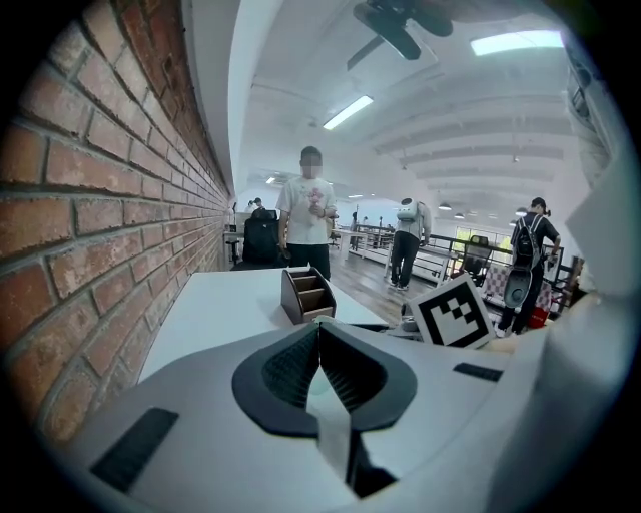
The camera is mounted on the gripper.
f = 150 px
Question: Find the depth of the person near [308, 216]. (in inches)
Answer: 47.6 inches.

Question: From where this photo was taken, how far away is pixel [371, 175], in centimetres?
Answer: 381.8 centimetres.

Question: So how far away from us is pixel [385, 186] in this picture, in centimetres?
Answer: 404.5 centimetres.

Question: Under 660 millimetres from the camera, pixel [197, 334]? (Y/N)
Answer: Y.

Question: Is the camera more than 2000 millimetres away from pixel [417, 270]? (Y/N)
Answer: Y.

